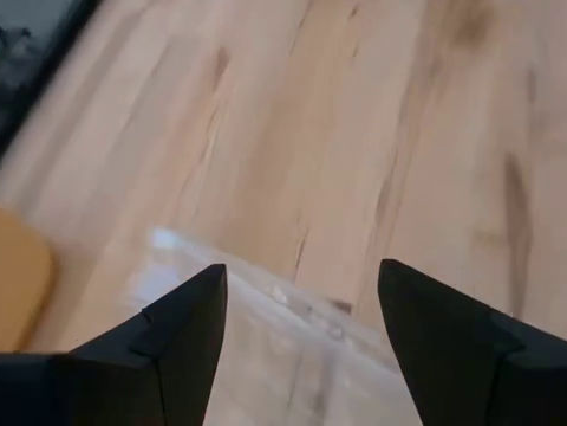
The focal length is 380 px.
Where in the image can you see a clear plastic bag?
(279,343)

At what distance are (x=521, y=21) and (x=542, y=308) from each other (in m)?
0.170

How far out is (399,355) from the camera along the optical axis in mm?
94

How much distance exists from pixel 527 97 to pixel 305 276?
0.153 meters

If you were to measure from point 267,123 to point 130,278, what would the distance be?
13.8cm

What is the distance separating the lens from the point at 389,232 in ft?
0.660

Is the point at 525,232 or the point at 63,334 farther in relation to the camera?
the point at 63,334

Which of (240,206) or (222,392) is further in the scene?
(240,206)

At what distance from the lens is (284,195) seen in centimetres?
23.3

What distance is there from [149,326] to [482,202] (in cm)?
17.7

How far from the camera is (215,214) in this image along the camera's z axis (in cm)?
24.5

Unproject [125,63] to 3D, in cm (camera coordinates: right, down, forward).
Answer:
(-15.2, -14.4, 36.1)

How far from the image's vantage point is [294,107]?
0.859 ft

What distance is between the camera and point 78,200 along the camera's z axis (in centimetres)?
29.7

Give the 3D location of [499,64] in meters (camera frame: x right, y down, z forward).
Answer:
(0.123, -0.085, 0.223)

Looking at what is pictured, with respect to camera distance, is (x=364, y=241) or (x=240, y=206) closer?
(x=364, y=241)

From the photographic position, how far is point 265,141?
0.258 meters

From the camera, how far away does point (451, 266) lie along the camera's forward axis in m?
0.183
